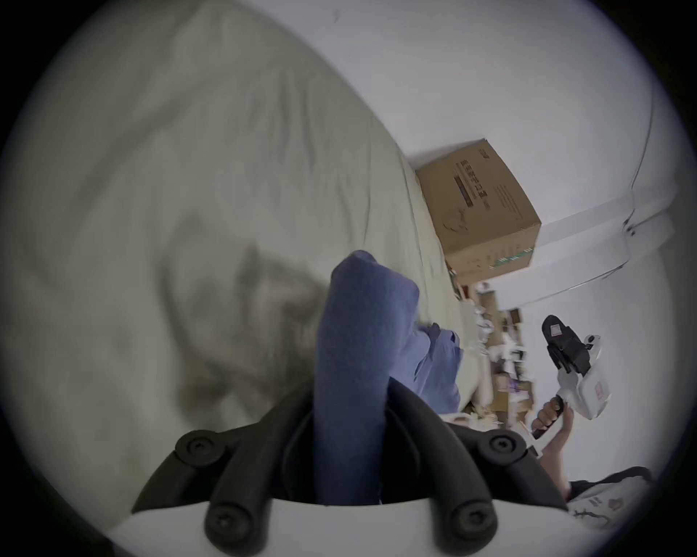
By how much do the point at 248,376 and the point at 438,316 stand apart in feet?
1.520

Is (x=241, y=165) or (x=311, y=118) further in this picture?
(x=311, y=118)

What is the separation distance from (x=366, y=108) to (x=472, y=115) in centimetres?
58.3

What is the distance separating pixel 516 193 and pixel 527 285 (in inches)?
73.17

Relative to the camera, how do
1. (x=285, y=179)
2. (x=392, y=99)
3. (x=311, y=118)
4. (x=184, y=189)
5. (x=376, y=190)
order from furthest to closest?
(x=392, y=99)
(x=376, y=190)
(x=311, y=118)
(x=285, y=179)
(x=184, y=189)

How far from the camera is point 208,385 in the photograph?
0.086 m

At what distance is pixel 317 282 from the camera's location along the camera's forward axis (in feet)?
0.576

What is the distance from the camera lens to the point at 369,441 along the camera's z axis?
0.061 metres

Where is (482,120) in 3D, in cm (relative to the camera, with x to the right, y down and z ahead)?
(71.4, -84.8, 72.8)

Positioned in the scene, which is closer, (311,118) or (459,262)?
(311,118)

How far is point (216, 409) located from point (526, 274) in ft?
8.430

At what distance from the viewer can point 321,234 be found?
0.197m

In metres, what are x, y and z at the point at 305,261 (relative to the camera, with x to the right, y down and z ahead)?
(-0.036, -0.015, 0.171)

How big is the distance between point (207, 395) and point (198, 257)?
0.079m

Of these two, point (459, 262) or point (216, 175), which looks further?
point (459, 262)

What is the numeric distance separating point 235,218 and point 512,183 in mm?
1121

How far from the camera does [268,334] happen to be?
12.7 cm

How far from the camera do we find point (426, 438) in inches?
1.92

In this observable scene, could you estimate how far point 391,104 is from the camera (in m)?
0.714

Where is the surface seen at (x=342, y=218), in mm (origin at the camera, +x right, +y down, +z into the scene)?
(-8, -72, 235)

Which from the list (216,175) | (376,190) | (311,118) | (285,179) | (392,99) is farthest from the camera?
(392,99)

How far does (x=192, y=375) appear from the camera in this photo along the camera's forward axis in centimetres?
8.1

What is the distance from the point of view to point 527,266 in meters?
0.987
